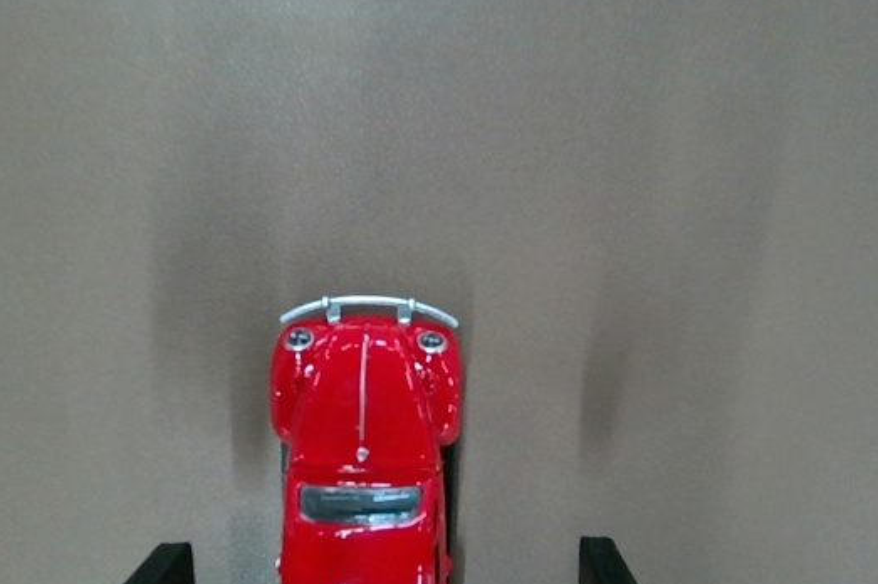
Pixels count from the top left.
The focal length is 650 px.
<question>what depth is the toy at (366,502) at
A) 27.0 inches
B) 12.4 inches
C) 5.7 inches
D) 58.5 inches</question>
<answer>C</answer>
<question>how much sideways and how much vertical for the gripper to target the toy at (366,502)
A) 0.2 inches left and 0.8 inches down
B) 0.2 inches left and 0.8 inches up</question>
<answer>B</answer>
